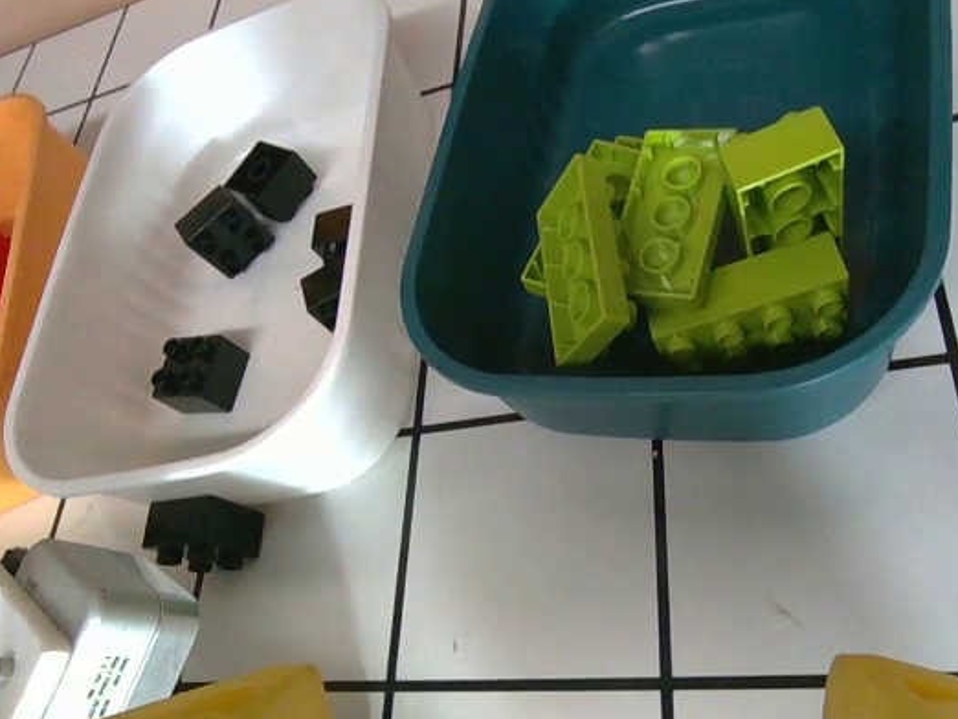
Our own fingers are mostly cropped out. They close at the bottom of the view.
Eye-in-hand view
[request] gripper pushed 7 cm where it points... still short of the green brick at x=782, y=296?
1. Yes
2. No
[reply] 1.
[request] what's the in-plane offset to the orange tray at x=24, y=210 from the tool tip's line
1. 26.2 cm left, 1.4 cm up
2. 26.2 cm right, 1.4 cm up
[reply] 1.
[request] Give me the side offset to the dark teal tray at x=575, y=66, measured from the fingertips.
[reply] 0.6 cm right
[request] How much should the claw move across and up or down to aim at the green brick at x=782, y=296?
1. 6.9 cm right, 0.9 cm up
2. 6.9 cm left, 0.9 cm up
[reply] 1.
